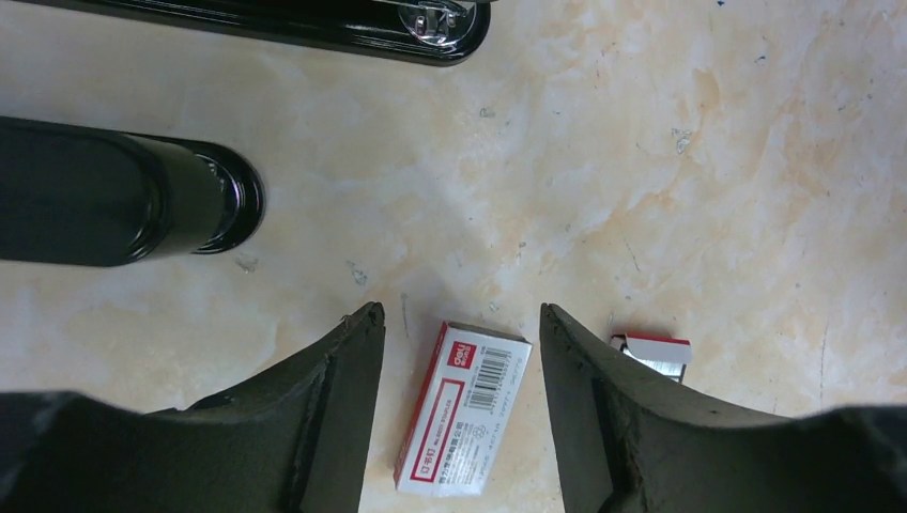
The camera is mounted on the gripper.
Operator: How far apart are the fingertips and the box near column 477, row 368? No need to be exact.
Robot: 0.04 meters
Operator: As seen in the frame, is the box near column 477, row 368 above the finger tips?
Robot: no
